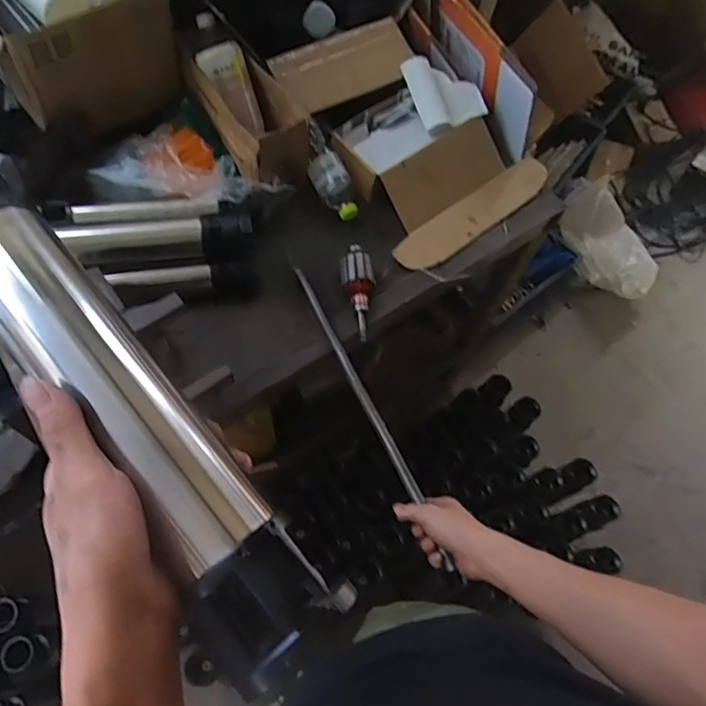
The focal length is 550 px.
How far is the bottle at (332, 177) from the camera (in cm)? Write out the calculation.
Endpoints: (309, 124), (358, 215)
True size ≈ 18.2 cm
Size in the image = √((358 − 309)² + (215 − 124)²) = 103 px
Distance from the camera = focal length × true size ÷ size in the image = 550 × 18.2 ÷ 103 = 97.2 cm
